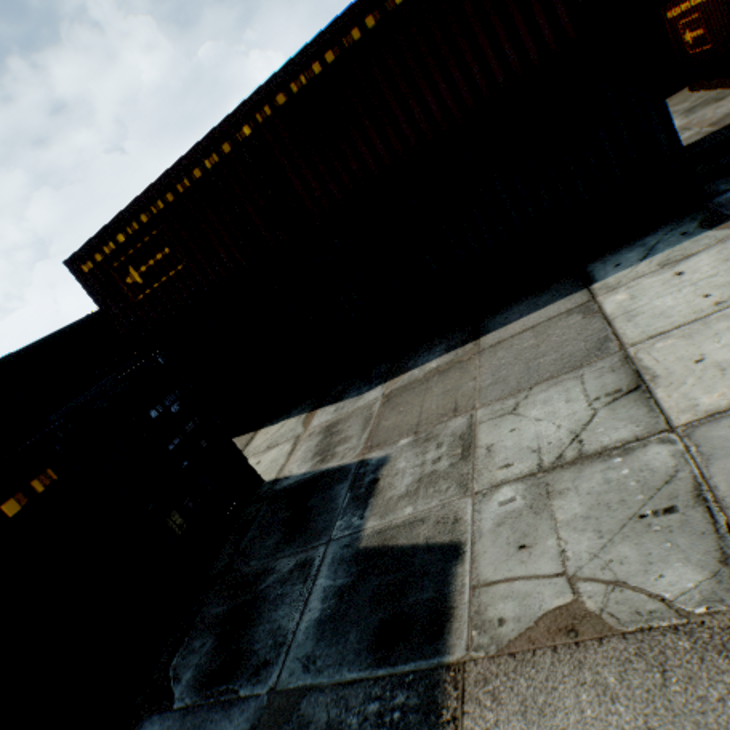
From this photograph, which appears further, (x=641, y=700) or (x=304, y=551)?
(x=304, y=551)

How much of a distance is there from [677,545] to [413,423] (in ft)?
14.8

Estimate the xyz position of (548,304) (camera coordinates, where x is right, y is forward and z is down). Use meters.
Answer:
(3.15, 9.15, -1.00)

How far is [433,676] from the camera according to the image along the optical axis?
380cm

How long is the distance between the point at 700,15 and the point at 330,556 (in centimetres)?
1867

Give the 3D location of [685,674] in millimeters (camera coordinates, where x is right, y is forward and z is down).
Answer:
(1844, 2951, 1794)

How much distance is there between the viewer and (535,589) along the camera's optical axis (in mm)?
4015

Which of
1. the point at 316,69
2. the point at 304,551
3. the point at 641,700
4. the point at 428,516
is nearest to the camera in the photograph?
the point at 641,700

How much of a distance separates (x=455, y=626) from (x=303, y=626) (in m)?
1.80

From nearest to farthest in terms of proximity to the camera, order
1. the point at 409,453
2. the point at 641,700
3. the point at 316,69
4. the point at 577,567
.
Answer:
the point at 641,700 < the point at 577,567 < the point at 409,453 < the point at 316,69

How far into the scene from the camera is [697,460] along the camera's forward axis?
4321 millimetres

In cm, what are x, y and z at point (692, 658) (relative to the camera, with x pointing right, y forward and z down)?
(191, 301, 173)

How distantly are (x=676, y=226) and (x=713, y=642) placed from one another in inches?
308

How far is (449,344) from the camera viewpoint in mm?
10225

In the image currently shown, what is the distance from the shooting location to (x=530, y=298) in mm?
9928

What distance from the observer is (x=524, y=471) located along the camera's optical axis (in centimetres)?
542

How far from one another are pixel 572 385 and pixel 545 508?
214 cm

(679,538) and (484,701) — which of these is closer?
(484,701)

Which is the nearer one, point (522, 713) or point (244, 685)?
point (522, 713)

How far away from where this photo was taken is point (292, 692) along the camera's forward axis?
14.4 feet

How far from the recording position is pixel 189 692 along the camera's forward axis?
16.9 feet

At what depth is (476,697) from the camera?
348cm

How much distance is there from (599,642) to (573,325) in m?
5.31
